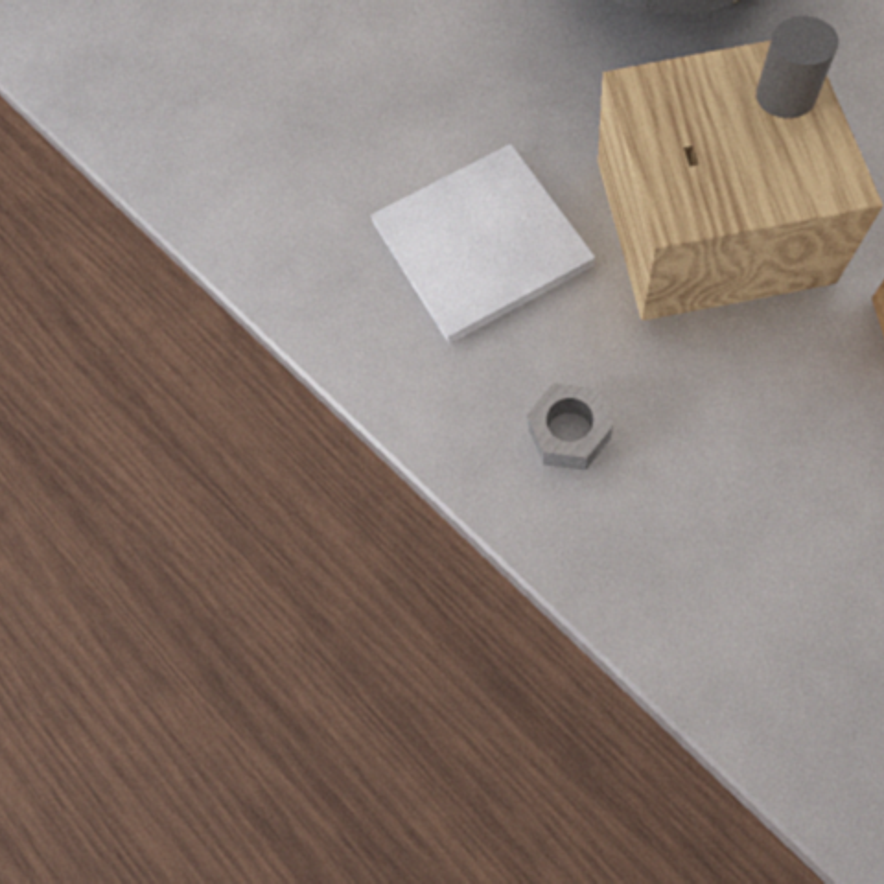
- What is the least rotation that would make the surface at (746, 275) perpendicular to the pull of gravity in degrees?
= 90
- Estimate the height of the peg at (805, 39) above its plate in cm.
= 2.8
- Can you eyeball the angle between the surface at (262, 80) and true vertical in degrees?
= 90
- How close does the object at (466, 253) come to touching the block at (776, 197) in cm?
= 1.5
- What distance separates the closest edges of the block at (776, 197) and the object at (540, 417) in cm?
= 4.8
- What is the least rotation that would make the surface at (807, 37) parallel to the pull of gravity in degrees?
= 90
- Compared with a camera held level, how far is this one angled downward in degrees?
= 68
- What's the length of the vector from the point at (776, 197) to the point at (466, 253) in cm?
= 14.2
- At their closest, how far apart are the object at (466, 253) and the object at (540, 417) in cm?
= 5.0
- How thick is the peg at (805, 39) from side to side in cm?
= 2.6
